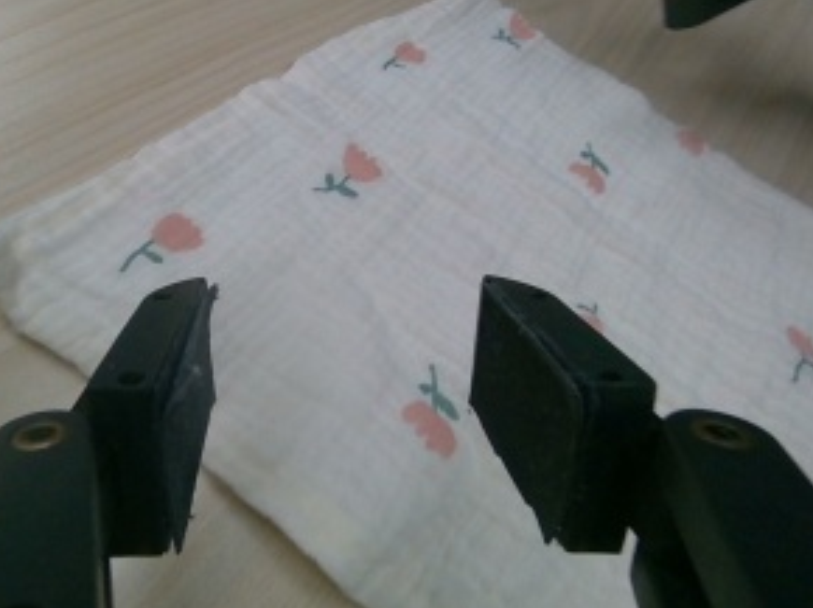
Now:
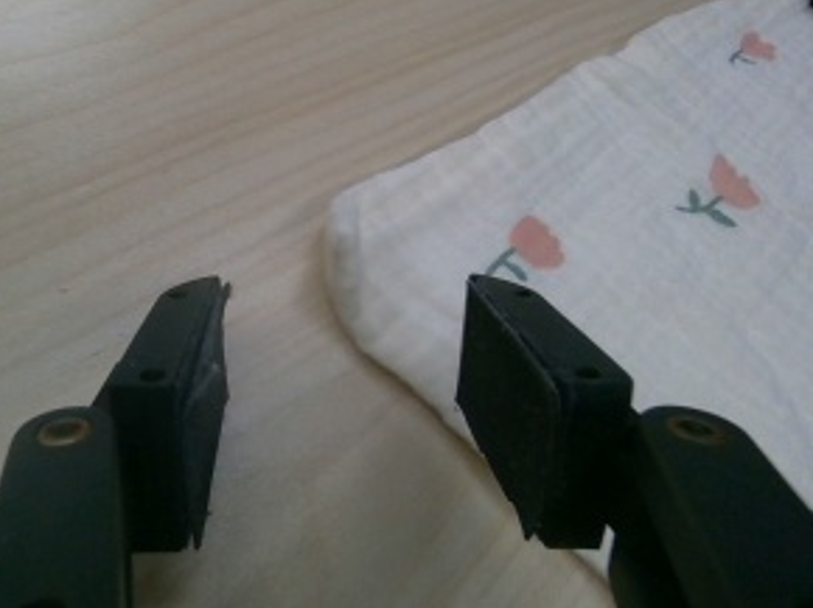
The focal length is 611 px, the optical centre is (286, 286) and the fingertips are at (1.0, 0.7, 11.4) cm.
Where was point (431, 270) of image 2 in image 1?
[83, 266]
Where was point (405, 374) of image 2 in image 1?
[47, 342]
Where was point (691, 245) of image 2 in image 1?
[319, 216]
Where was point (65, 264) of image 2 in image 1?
out of view
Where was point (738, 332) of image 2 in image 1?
[347, 276]
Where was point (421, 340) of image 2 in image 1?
[63, 316]
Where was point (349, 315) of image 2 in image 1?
[6, 306]
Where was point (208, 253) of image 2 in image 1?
out of view
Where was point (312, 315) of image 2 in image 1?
out of view
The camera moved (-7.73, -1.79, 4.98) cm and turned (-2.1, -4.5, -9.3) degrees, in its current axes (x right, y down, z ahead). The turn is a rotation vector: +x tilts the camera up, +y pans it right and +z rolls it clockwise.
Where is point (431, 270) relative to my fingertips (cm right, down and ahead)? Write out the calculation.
Match in image 1: (83, 266)
Lens distortion: small
Corrected for the turn = (83, 266) rotated by (2.1, 4.5, 9.3) degrees = (142, 216)
Shift in x = 142 - 431 = -289 px
Pixels from centre = 142 - 286 = -144 px
Depth = (focal length * move right - pixels from centre * move ahead) / shift = (611 * (-7.73) - (-144) * 4.98) / (-289) = (-4723.03 - (-717.12)) / (-289) = -4005.91 / (-289) = 13.9 cm
Right of the camera = (x - centre x) * depth / focal length = (431 - 286) * 13.9 / 611 = 3.3 cm
Down from the camera = (y - centre y) * depth / focal length = (270 - 286) * 13.9 / 611 = -0.4 cm
From the fingertips = (right, down, depth) - fingertips = (3.3, -0.4, 13.9) - (1.0, 0.7, 11.4) = (2.3, -1.1, 2.5) cm
Between the fingers? no
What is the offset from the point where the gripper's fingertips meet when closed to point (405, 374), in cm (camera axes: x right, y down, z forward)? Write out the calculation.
Match in image 1: (47, 342)
Lens distortion: small
Corrected for the turn = (47, 342) rotated by (2.1, 4.5, 9.3) degrees = (97, 284)
Shift in x = 97 - 405 = -308 px
Pixels from centre = 97 - 286 = -189 px
Depth = (focal length * move right - pixels from centre * move ahead) / shift = (611 * (-7.73) - (-189) * 4.98) / (-308) = (-4723.03 - (-941.22)) / (-308) = -3781.81 / (-308) = 12.3 cm
Right of the camera = (x - centre x) * depth / focal length = (405 - 286) * 12.3 / 611 = 2.4 cm
Down from the camera = (y - centre y) * depth / focal length = (374 - 286) * 12.3 / 611 = 1.8 cm
From the fingertips = (right, down, depth) - fingertips = (2.4, 1.8, 12.3) - (1.0, 0.7, 11.4) = (1.4, 1.1, 0.9) cm
Between the fingers? maybe
